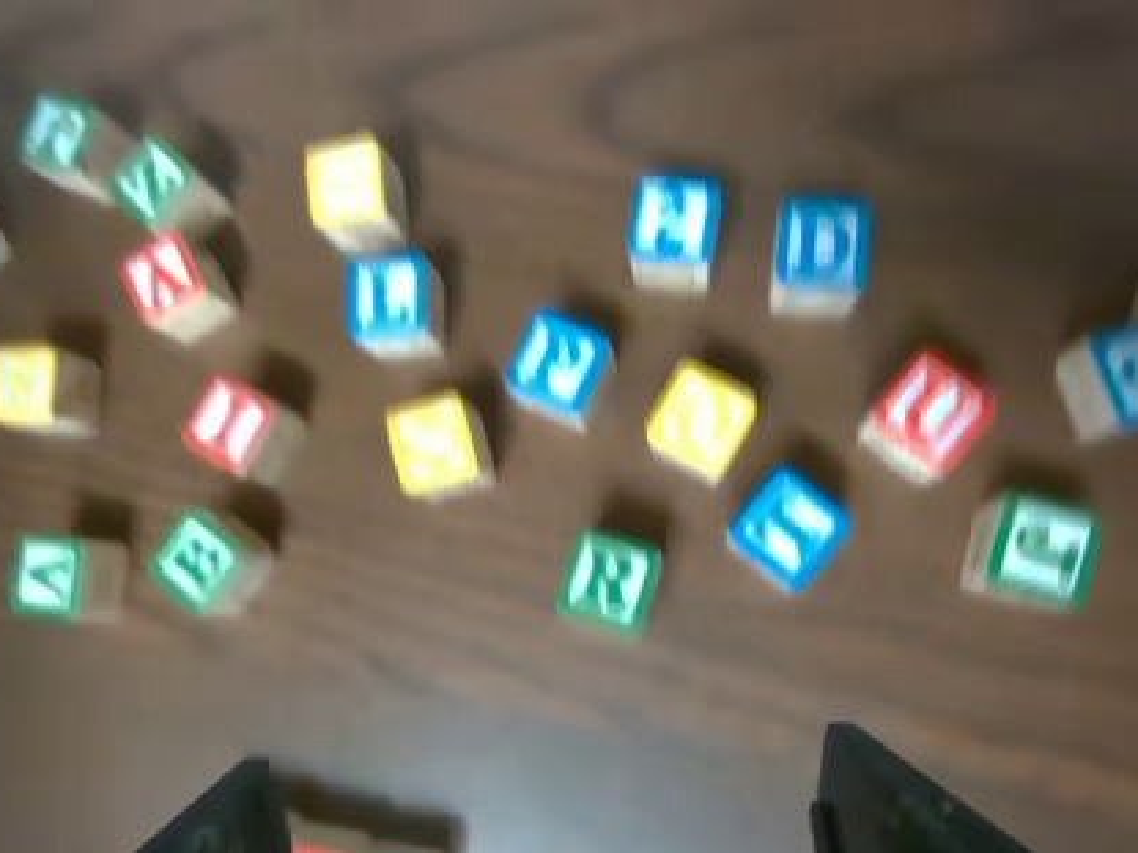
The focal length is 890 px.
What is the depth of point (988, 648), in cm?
31.2
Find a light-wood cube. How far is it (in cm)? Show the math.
Location: (42, 379)
Edge pixels: (41, 431), (48, 344)
Apparent size = sqrt((48 - 41)**2 + (431 - 344)**2) = 87 px
True size ~ 3.6 cm
Depth = focal length * true size / apparent size = 890 * 3.6 / 87 = 36.8 cm
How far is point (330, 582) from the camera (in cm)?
36.2
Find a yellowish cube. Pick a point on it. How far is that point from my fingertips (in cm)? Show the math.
Where the fingertips would meet: at (521, 816), depth ~ 9.5 cm
Yellowish cube: at (706, 410), depth ~ 31.1 cm
Forward = object depth - fingertip depth = 31.1 - 9.5 = 21.6 cm
Right of the fingertips ~ 6.4 cm
Down from the fingertips ~ -6.3 cm
Distance = sqrt(forward**2 + right**2 + down**2) = sqrt(21.6**2 + 6.4**2 + (-6.3)**2) = 23.4 cm
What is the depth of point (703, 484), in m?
0.34
